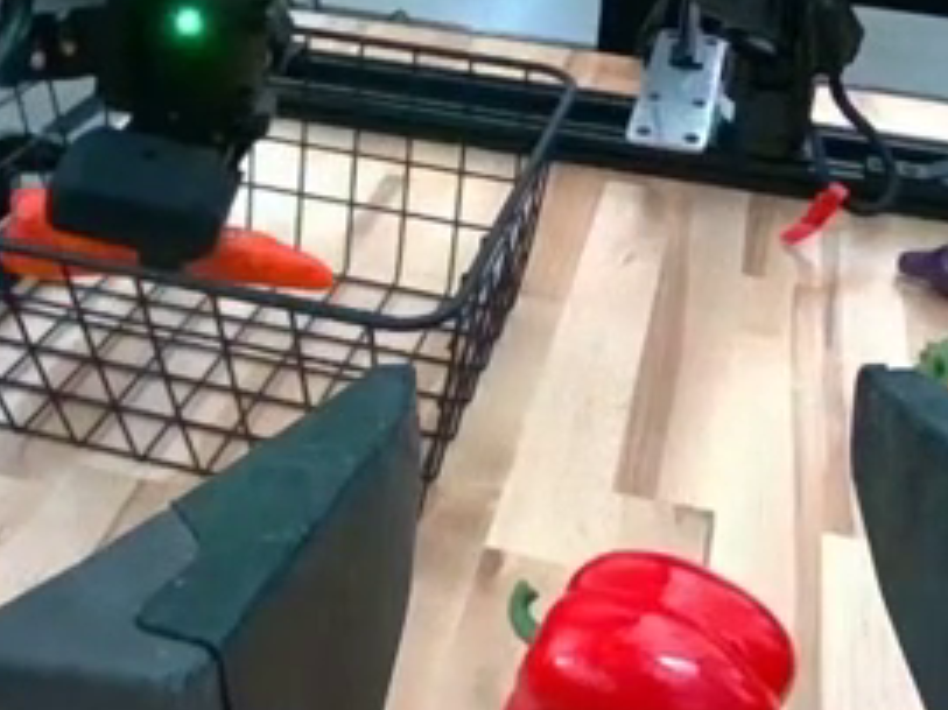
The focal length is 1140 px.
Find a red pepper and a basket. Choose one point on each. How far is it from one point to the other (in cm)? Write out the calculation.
Red pepper: at (655, 669), depth: about 32.3 cm
Basket: at (152, 365), depth: about 52.8 cm
Difference in the image plane: about 22.2 cm
Depth difference = 52.8 - 32.3 = 20.5 cm
Total distance = sqrt(difference in the image plane^2 + depth difference^2) = sqrt(22.2^2 + 20.5^2) = 30.2 cm
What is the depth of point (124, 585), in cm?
6.4
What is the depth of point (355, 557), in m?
0.081
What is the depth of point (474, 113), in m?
0.741
